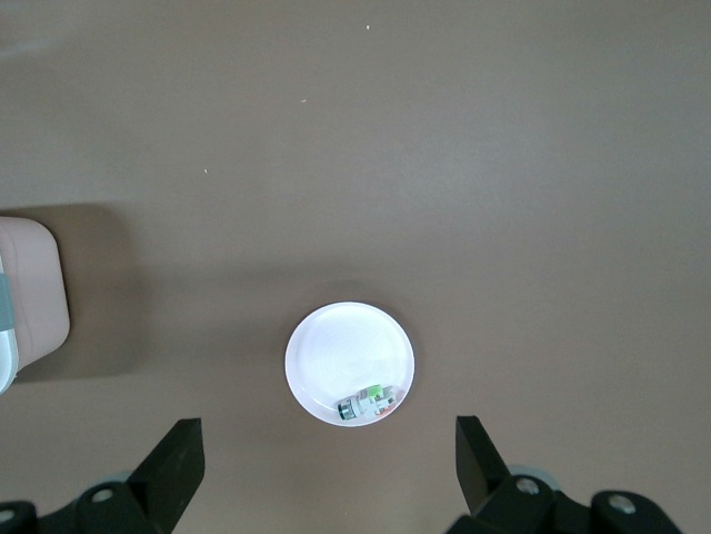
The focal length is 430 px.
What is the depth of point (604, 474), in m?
0.64
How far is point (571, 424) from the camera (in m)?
0.63
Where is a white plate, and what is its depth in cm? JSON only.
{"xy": [322, 346], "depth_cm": 61.6}
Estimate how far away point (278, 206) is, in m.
0.60
